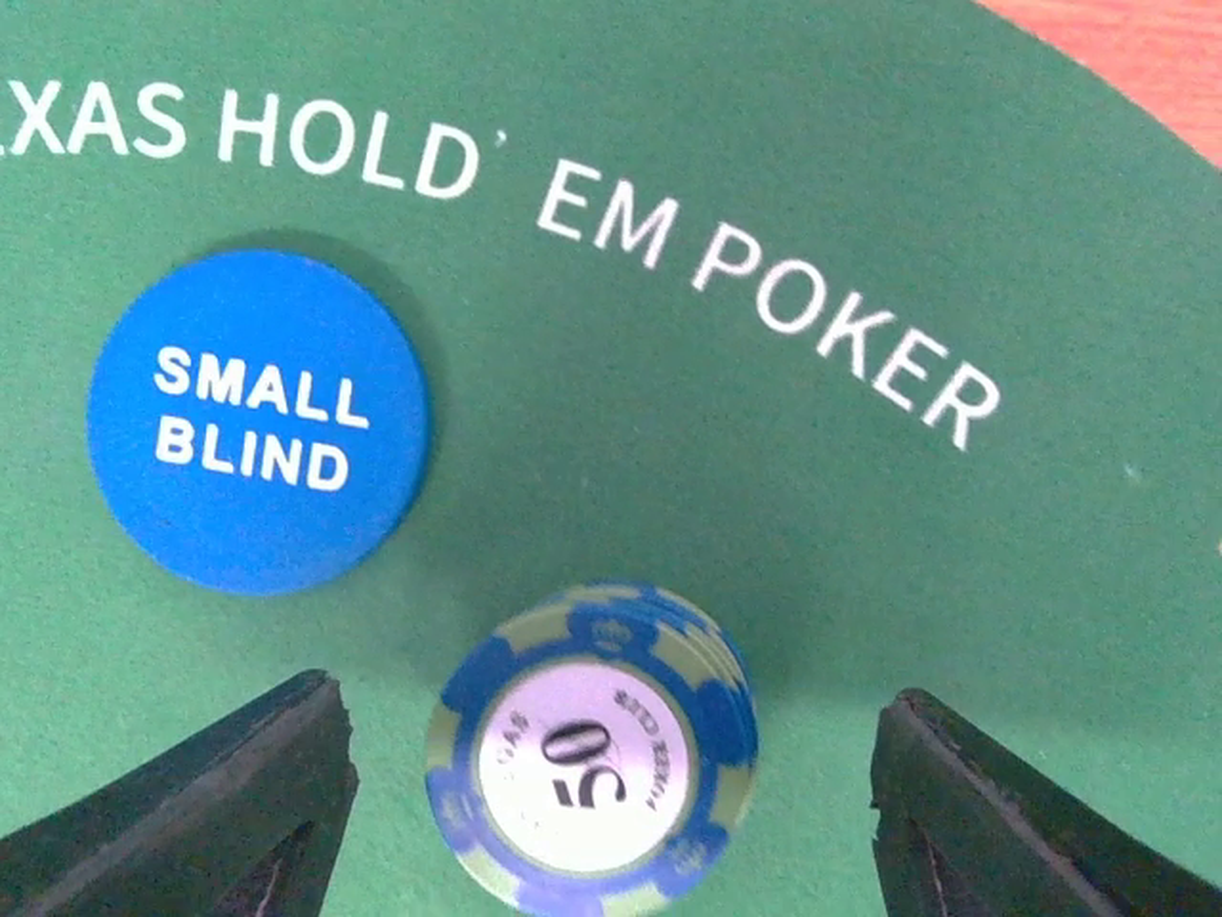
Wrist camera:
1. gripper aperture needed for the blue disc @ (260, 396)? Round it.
Something like 5 centimeters.
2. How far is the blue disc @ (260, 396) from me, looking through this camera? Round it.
The depth is 10 centimeters.
